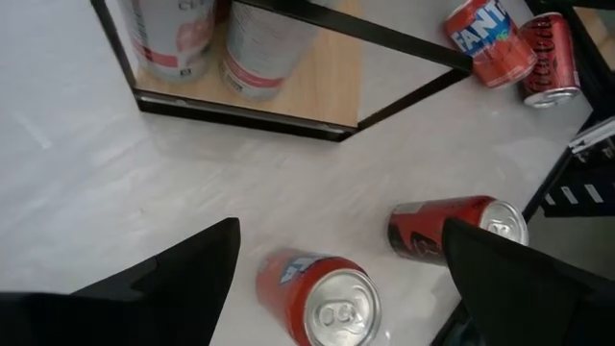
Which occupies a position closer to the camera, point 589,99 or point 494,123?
point 494,123

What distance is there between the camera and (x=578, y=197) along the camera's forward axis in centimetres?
63.9

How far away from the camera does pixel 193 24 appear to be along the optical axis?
0.583 feet

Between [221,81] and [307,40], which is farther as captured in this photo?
[221,81]

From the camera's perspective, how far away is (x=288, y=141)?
32.4 centimetres

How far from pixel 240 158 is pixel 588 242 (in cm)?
213.1

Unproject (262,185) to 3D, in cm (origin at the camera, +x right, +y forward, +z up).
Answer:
(-4.7, 30.7, -1.0)

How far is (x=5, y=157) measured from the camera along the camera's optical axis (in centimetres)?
23.7

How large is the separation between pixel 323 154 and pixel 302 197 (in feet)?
0.174

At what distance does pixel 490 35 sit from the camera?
0.384m

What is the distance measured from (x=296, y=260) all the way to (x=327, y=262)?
0.126 ft

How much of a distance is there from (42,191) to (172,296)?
254 millimetres

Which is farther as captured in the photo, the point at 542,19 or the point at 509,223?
the point at 542,19

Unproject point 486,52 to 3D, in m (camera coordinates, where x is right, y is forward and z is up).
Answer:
(0.227, 0.397, 0.159)

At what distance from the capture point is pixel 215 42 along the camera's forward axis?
246 mm

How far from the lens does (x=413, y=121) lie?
38.8 centimetres

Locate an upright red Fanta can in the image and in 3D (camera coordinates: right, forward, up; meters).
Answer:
[327, 303], at (0.010, 0.185, -0.076)

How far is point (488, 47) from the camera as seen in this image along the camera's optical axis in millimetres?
392
